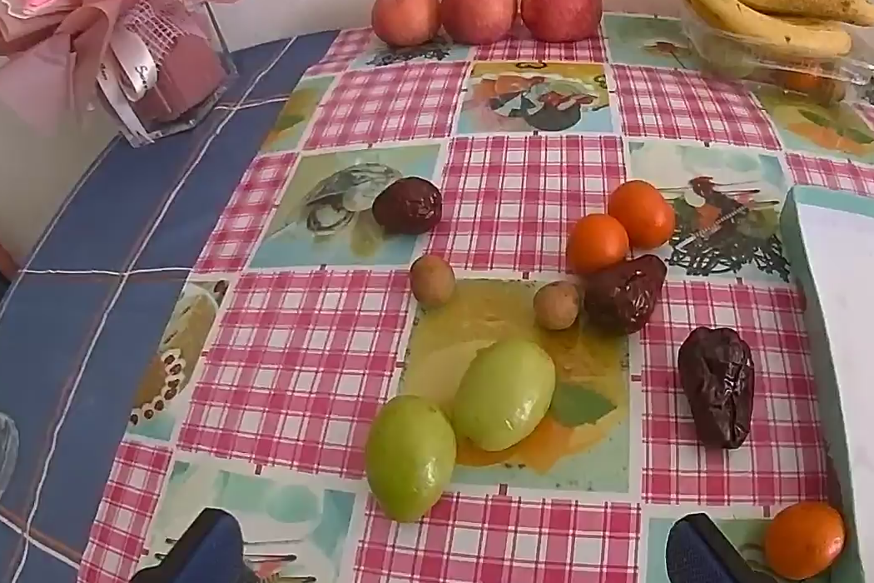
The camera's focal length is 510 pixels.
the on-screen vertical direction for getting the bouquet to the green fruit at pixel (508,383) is down
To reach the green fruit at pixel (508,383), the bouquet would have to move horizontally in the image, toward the right.
